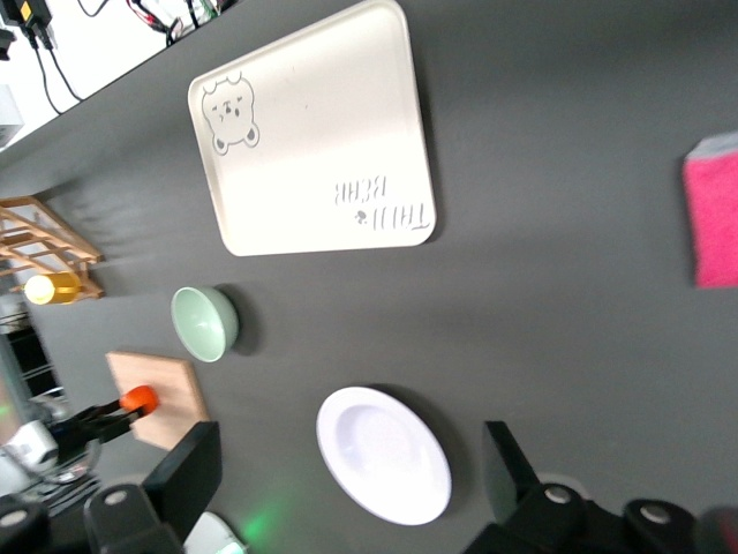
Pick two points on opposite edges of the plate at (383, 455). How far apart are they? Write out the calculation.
True size ≈ 22.3 cm
Edges: (326, 399), (441, 514)
Size in pixels = sqrt((441 - 326)^2 + (514 - 399)^2) = 163 px
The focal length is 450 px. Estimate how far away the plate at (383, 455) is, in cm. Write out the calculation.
Depth = focal length * true size / size in pixels = 450 * 22.3 / 163 = 61.6 cm
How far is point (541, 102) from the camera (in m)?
0.418
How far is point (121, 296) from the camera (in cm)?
99.1
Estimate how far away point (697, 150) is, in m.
0.358
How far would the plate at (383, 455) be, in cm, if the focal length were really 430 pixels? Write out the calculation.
Depth = focal length * true size / size in pixels = 430 * 22.3 / 163 = 58.8 cm
